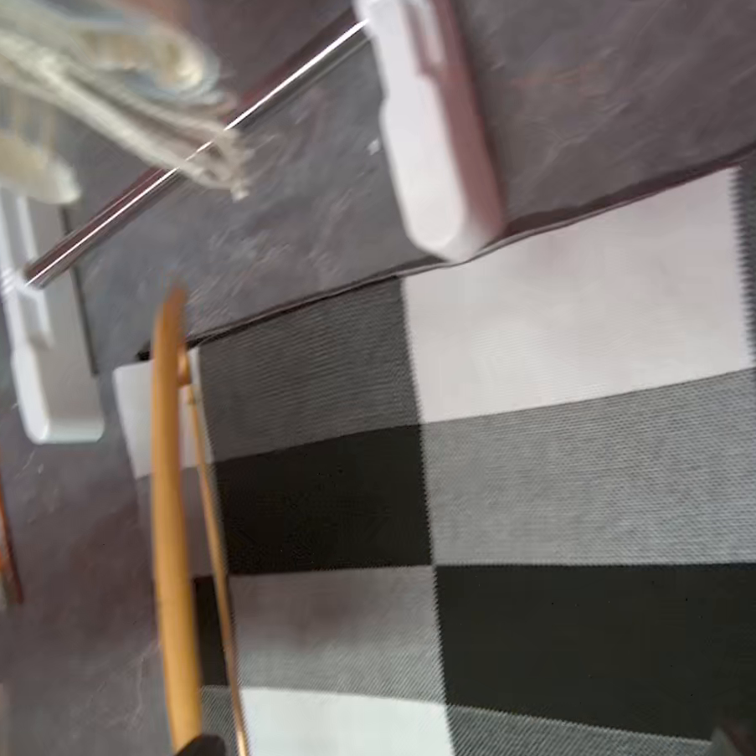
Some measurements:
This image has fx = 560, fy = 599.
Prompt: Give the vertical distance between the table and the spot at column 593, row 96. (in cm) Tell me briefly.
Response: It's 0.0 centimeters up.

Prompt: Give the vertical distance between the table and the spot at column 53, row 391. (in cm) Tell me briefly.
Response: It's 3.2 centimeters up.

